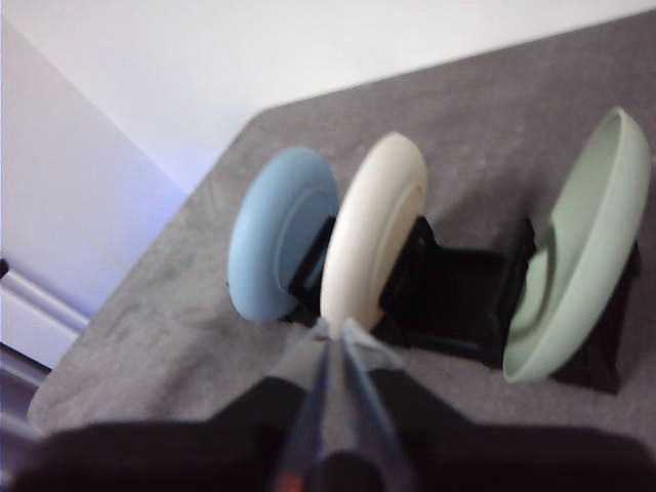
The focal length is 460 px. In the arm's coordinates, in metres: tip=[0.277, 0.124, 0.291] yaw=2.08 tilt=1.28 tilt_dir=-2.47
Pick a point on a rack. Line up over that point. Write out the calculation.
Rack: pixel (462, 297)
Where the gripper would land: below the image
Gap right in the image ~ 0.006 m
Gap up in the image ~ 0.233 m
Image right, in the arm's axes = (cos(yaw), sin(yaw)) = (cos(2.08), sin(2.08)) = (-0.487, 0.873)
Image up, in the arm's axes = (-sin(yaw), cos(yaw)) = (-0.873, -0.487)
Move = gap right * image right + gap up * image up = 0.006 * (-0.487, 0.873) + 0.233 * (-0.873, -0.487) = (-0.206, -0.108) m
New position = tip + move = (0.277, 0.124) + (-0.206, -0.108) = (0.071, 0.016) m
Distance to move = sqrt((-0.206)**2 + (-0.108)**2) = 0.233 m
Lined up before the move (within 0.02 m)? 0.233 >= 0.02, so no
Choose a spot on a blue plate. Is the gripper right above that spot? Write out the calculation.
Blue plate: pixel (271, 241)
Where the gripper would land: below the image
Gap right in the image ~ -0.139 m
Gap up in the image ~ 0.258 m
Image right, in the arm's axes = (cos(yaw), sin(yaw)) = (cos(2.08), sin(2.08)) = (-0.487, 0.873)
Image up, in the arm's axes = (-sin(yaw), cos(yaw)) = (-0.873, -0.487)
Move = gap right * image right + gap up * image up = -0.139 * (-0.487, 0.873) + 0.258 * (-0.873, -0.487) = (-0.158, -0.247) m
New position = tip + move = (0.277, 0.124) + (-0.158, -0.247) = (0.119, -0.123) m
Distance to move = sqrt((-0.158)**2 + (-0.247)**2) = 0.293 m
Lined up (within 0.02 m)? 0.293 >= 0.02, so no
